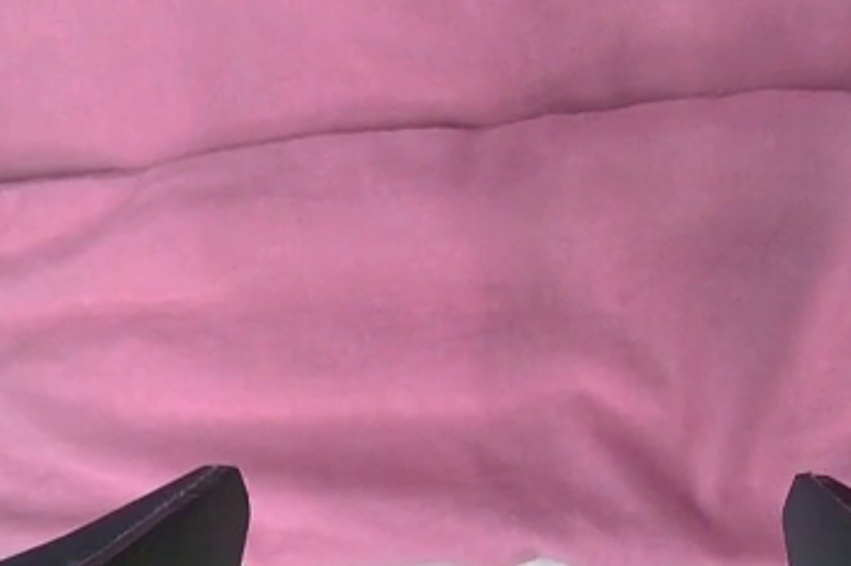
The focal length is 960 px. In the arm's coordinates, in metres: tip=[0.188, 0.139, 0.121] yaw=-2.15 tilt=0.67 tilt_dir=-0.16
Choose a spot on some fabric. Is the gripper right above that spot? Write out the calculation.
Fabric: at (574, 337)
Where the gripper would land: (642, 341)
Gap right in the picture ~ -0.018 m
Gap up in the picture ~ 0.000 m
Picture right, in the arm's axes = (cos(yaw), sin(yaw)) = (cos(-2.15), sin(-2.15)) = (-0.547, -0.837)
Picture up, in the arm's axes = (-sin(yaw), cos(yaw)) = (0.837, -0.547)
Move = gap right * picture right + gap up * picture up = -0.018 * (-0.547, -0.837) + 0.000 * (0.837, -0.547) = (0.010, 0.015) m
New position = tip + move = (0.188, 0.139) + (0.010, 0.015) = (0.198, 0.154) m
Length of the move = sqrt(0.010**2 + 0.015**2) = 0.018 m
Lined up (within 0.02 m)? 0.018 < 0.02, so yes
